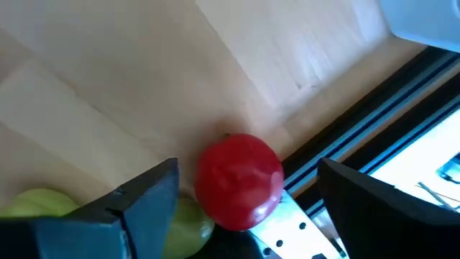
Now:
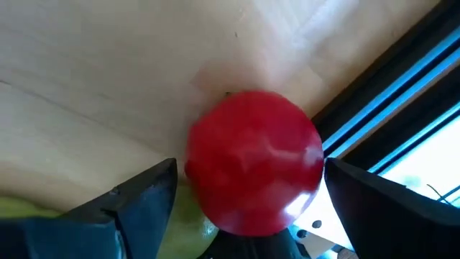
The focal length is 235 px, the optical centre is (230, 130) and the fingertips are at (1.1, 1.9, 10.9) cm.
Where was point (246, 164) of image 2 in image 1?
[237, 176]
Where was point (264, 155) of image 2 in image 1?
[249, 172]
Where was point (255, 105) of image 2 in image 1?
[246, 142]
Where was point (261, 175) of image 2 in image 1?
[246, 184]
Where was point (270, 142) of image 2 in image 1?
[253, 165]
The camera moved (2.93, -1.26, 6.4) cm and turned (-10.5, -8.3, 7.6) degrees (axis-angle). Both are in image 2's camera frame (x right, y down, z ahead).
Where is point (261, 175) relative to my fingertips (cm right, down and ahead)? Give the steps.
Same point in image 1: (246, 184)
Lens distortion: small
With the camera's turn undone = (246, 184) rotated by (10.5, 8.3, -7.6) degrees = (284, 136)
Shift in y = 136 - 175 = -39 px
Pixels from centre = 136 - 130 = 6 px
Depth = (focal length × move down - pixels from centre × move ahead) / shift = (235 × (-1.26) - 6 × 6.4) / (-39) = (-296.1 - 38.4) / (-39) = -334.5 / (-39) = 8.6 cm
Right of the camera = (x - centre x) × depth / focal length = (261 - 230) × 8.6 / 235 = 1.1 cm
Down from the camera = (y - centre y) × depth / focal length = (175 - 130) × 8.6 / 235 = 1.6 cm
From the fingertips = (right, down, depth) - fingertips = (1.1, 1.6, 8.6) - (1.1, 1.9, 10.9) = (0.0, -0.3, -2.3) cm
Would closing now pinch that exact spot? yes
